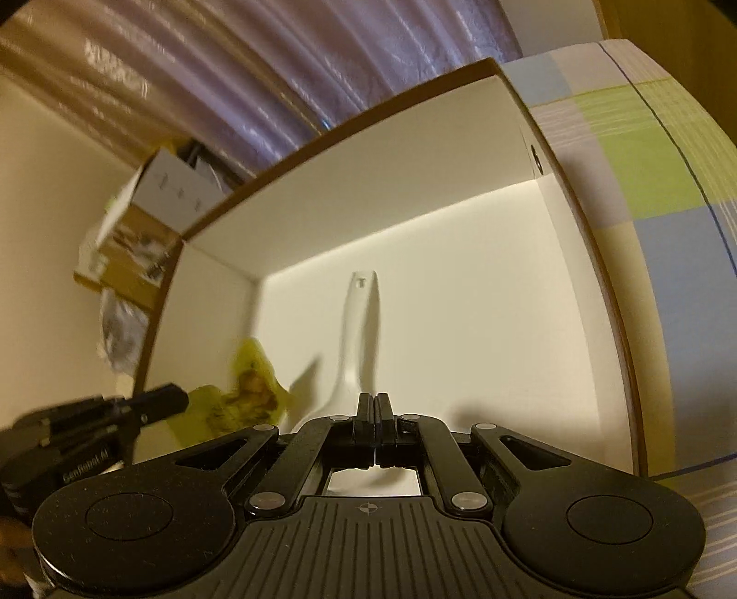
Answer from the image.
1. Measure how far the spot at pixel (185,402) and the spot at pixel (536,57) are from each other. Measure in centimeters. Round it. Answer in JSON.
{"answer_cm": 52}
2. What depth does the camera see the spot at pixel (507,52) at, in centimeters? Round it. Answer in JSON.
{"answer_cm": 90}
3. Which is closer: the spot at pixel (115,139), the spot at pixel (343,170)? Answer in JSON.
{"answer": "spot at pixel (343,170)"}
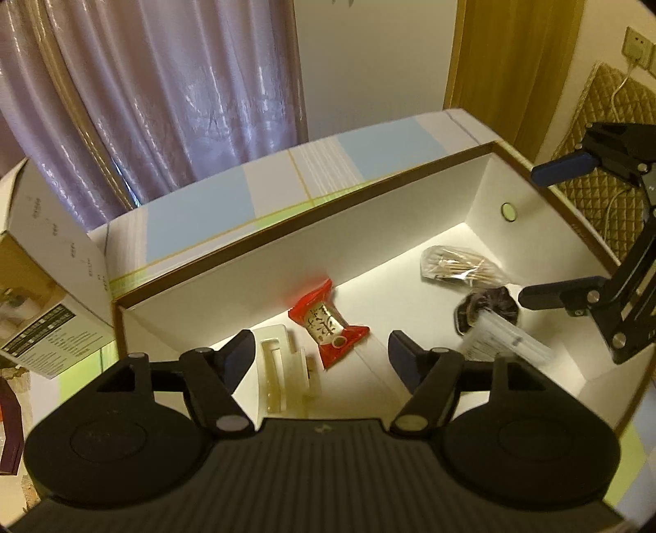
4. Measure how far the spot at pixel (346,231) and the spot at pixel (188,294) are from each other. Measure in centimeters. Round it. Answer in JSON.
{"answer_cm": 12}
5. What depth does the camera see the spot at pixel (131,116) at, in centimeters? Round it. Answer in JSON.
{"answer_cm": 93}
6. Which is closer: the spot at pixel (535,329), the spot at pixel (171,107)? Answer in JSON.
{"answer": "spot at pixel (535,329)"}
